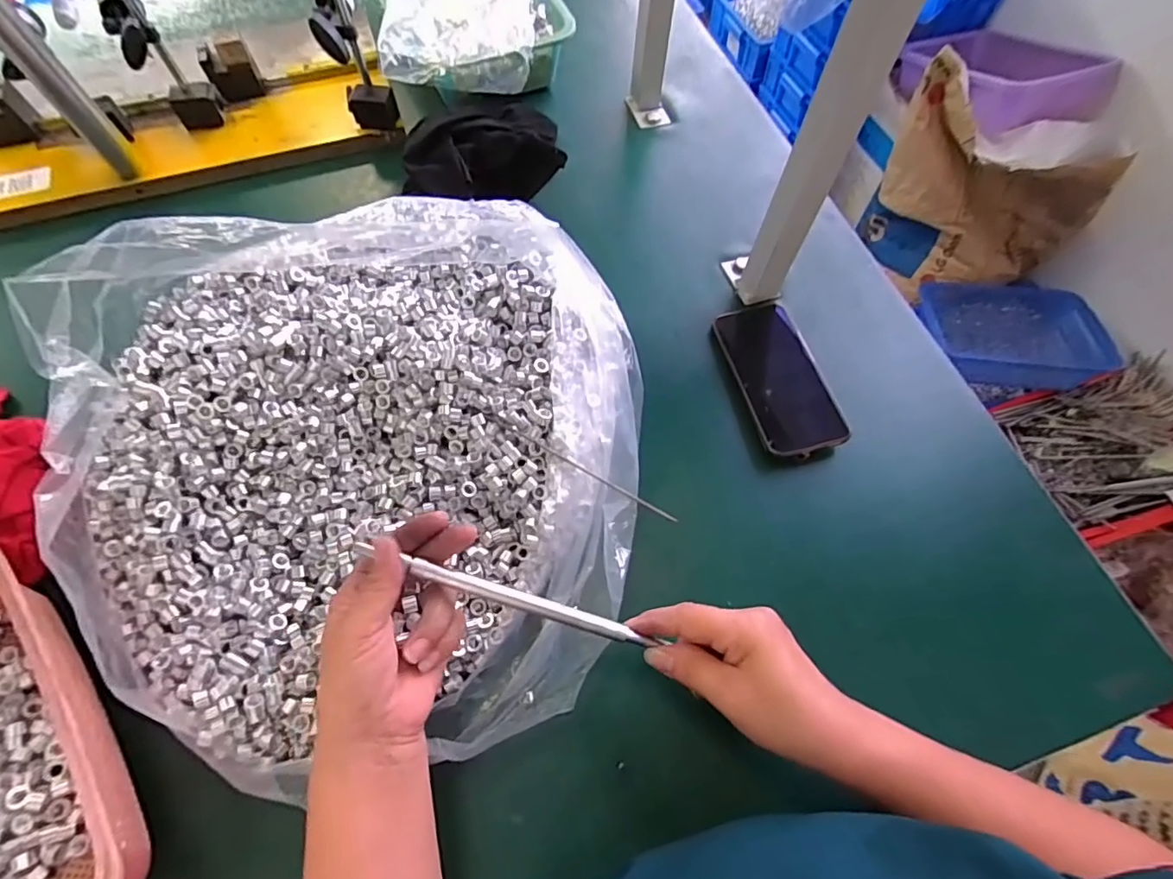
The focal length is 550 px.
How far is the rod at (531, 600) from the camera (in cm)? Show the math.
Endpoints: (403, 564), (659, 644)
Actual span ≈ 17.6 cm
Span in the image = √((659 − 403)² + (644 − 564)²) = 268 px
Distance = focal length × actual span ÷ span in the image = 550 × 17.6 ÷ 268 = 36.1 cm
